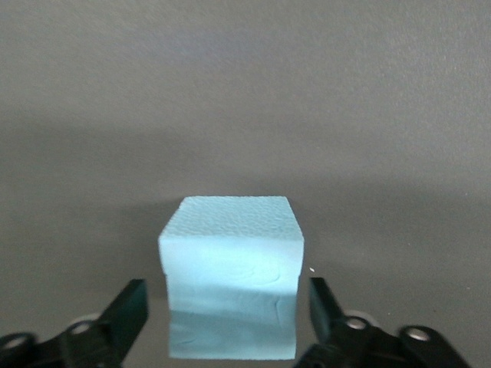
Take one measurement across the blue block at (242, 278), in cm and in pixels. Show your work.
Actual span ≈ 5.6 cm
Opposite edges: (166, 278), (298, 278)
Span in pixels = 298 − 166 = 132 px
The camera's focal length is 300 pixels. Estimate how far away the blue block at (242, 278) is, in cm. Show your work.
Depth = focal length × actual span / span in pixels = 300 × 5.6 / 132 = 12.7 cm
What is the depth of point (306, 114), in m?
0.162
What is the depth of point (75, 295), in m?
0.192
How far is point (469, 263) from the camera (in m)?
0.184
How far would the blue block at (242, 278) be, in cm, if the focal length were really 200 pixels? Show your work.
Depth = focal length × actual span / span in pixels = 200 × 5.6 / 132 = 8.5 cm
